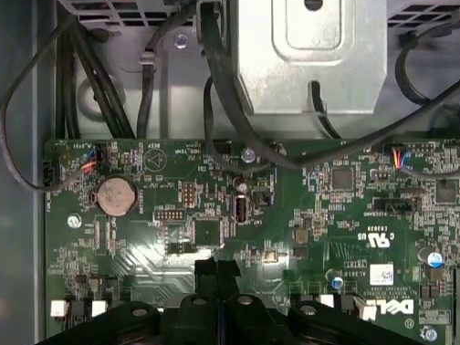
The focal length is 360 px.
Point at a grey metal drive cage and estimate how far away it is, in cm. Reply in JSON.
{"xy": [310, 15], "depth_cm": 11.5}
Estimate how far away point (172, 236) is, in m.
0.20
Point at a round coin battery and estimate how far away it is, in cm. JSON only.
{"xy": [116, 197], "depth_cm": 19.1}
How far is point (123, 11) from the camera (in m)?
0.18
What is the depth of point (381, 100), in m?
0.21
